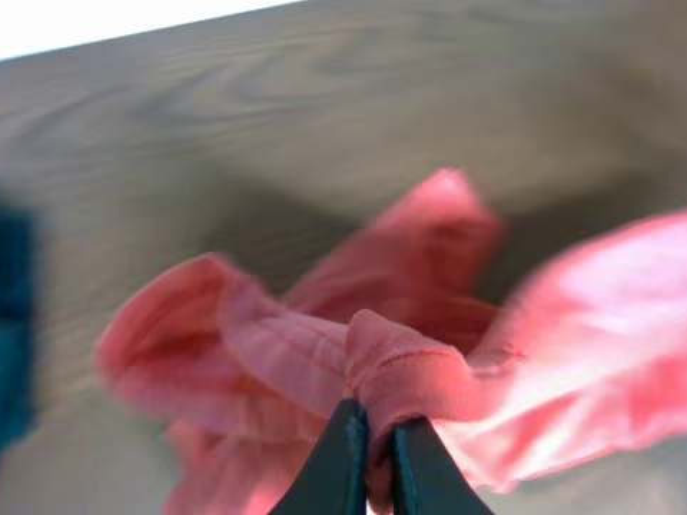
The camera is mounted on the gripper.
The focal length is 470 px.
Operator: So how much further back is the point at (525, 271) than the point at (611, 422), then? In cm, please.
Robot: roughly 7.2 centimeters
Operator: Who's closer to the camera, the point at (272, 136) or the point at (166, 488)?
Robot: the point at (166, 488)
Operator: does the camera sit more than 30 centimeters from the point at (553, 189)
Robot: yes
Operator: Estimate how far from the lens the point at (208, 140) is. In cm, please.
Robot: roughly 47.9 centimeters
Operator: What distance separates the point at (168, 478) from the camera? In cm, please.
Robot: roughly 37.2 centimeters
